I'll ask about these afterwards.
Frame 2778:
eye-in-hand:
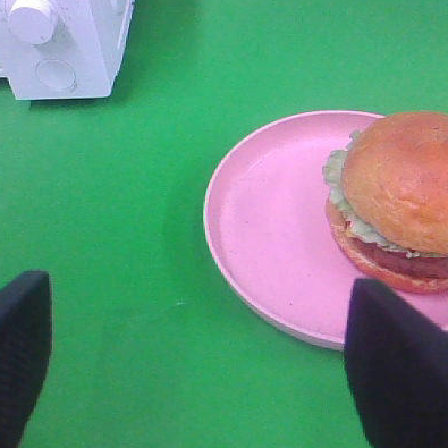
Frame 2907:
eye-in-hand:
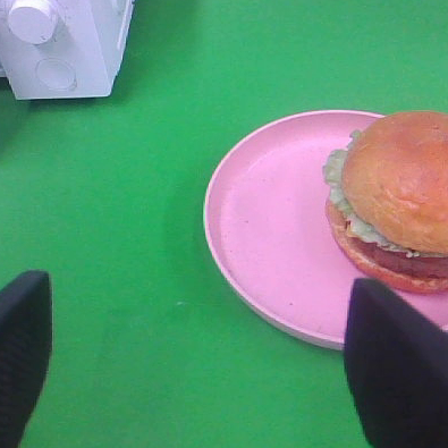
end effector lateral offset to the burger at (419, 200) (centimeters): 13.1 right
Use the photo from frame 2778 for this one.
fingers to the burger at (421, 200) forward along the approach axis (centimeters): 20.2
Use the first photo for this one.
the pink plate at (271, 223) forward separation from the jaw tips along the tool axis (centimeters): 28.7
